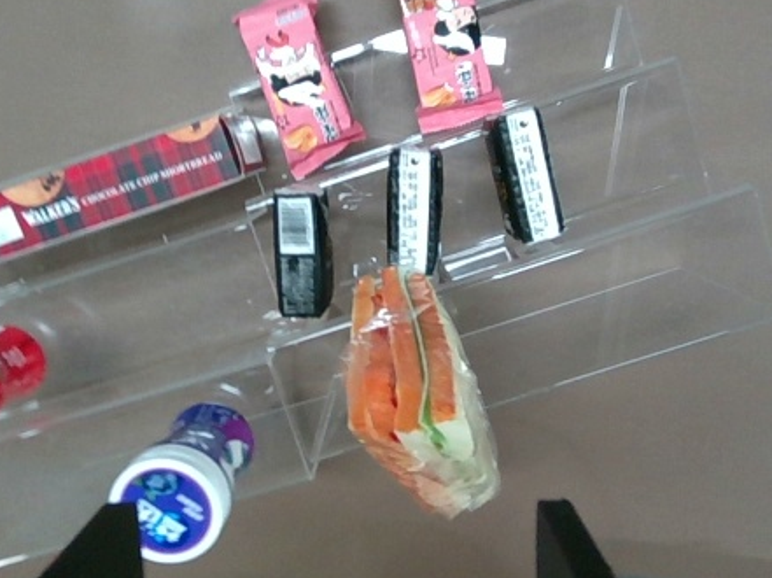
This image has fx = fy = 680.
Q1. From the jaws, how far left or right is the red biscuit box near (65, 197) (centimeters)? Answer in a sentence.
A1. The left/right displacement of the red biscuit box near (65, 197) relative to the tool tip is 19.2 cm left.

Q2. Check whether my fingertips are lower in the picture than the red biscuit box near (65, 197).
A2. Yes.

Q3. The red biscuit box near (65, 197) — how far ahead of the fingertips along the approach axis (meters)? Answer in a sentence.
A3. The axial distance from the jaws to the red biscuit box near (65, 197) is 0.273 m.

